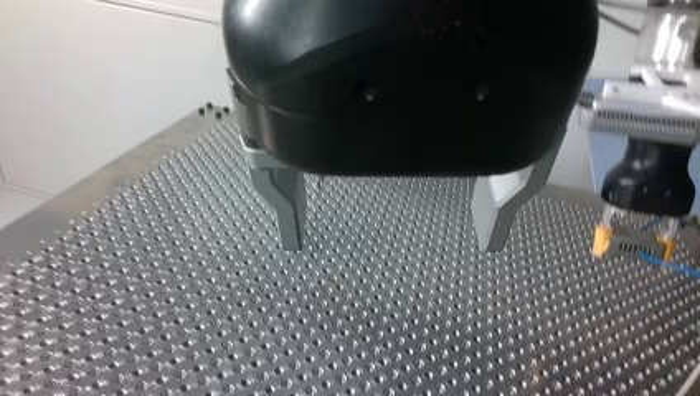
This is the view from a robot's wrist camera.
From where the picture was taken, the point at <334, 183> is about 0.70 m away.
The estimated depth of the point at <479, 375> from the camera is 0.44 m.
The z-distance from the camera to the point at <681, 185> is 0.43 m.
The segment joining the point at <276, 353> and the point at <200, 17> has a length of 1.08 m.
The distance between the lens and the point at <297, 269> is 0.53 m.
